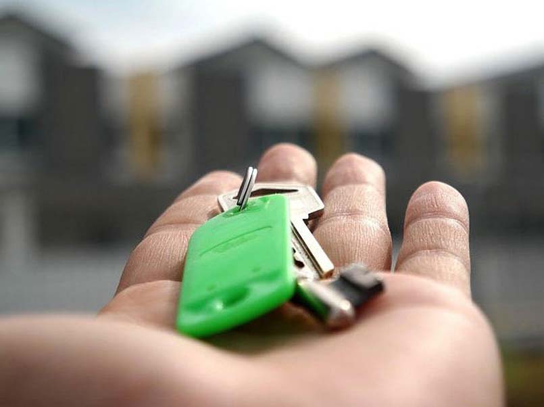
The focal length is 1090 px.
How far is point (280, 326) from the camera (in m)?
0.279
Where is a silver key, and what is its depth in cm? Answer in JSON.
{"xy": [300, 230], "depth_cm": 32.5}
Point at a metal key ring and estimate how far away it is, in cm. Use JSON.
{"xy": [246, 187], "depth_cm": 33.7}
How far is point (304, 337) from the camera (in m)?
0.270
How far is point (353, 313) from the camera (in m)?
0.271
